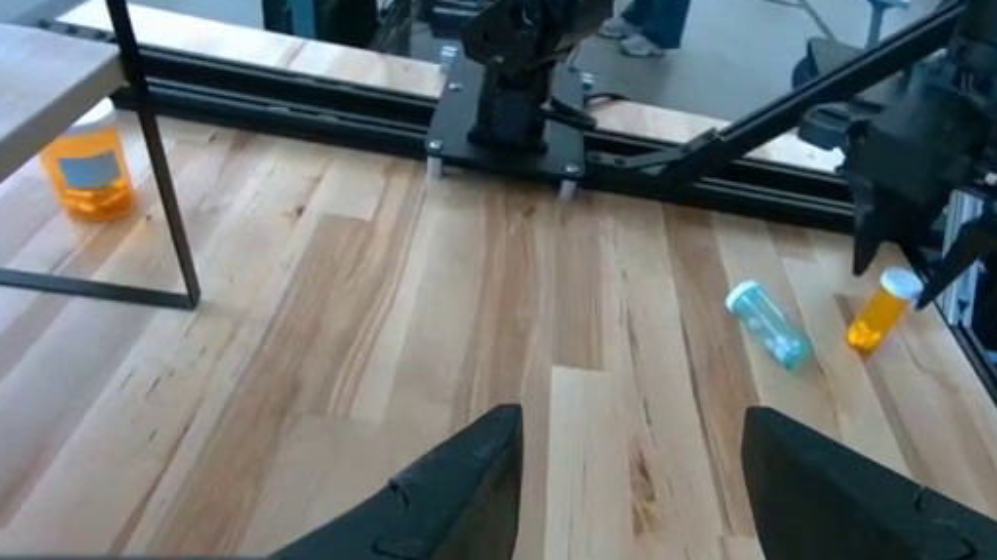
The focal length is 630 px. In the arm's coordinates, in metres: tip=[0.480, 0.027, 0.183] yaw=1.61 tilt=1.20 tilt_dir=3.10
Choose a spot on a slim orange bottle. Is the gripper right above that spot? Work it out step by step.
Slim orange bottle: pixel (82, 157)
Where the gripper would land: below the picture
Error right in the picture ≈ -0.281 m
Error up in the picture ≈ 0.263 m
Picture right, in the arm's axes = (cos(yaw), sin(yaw)) = (cos(1.61), sin(1.61)) = (-0.039, 0.999)
Picture up, in the arm's axes = (-sin(yaw), cos(yaw)) = (-0.999, -0.039)
Move = error right * picture right + error up * picture up = -0.281 * (-0.039, 0.999) + 0.263 * (-0.999, -0.039) = (-0.252, -0.291) m
Target = tip + move = (0.480, 0.027) + (-0.252, -0.291) = (0.228, -0.264) m
Distance to move = sqrt((-0.252)^2 + (-0.291)^2) = 0.385 m
Lined up (within 0.02 m)? 0.385 >= 0.02, so no
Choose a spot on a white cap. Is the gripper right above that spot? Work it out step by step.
White cap: pixel (902, 283)
Where the gripper would land: below the picture
Error right in the picture ≈ 0.226 m
Error up in the picture ≈ 0.262 m
Picture right, in the arm's axes = (cos(yaw), sin(yaw)) = (cos(1.61), sin(1.61)) = (-0.039, 0.999)
Picture up, in the arm's axes = (-sin(yaw), cos(yaw)) = (-0.999, -0.039)
Move = error right * picture right + error up * picture up = 0.226 * (-0.039, 0.999) + 0.262 * (-0.999, -0.039) = (-0.271, 0.216) m
Target = tip + move = (0.480, 0.027) + (-0.271, 0.216) = (0.209, 0.243) m
Distance to move = sqrt((-0.271)^2 + 0.216^2) = 0.347 m
Lined up (within 0.02 m)? 0.347 >= 0.02, so no
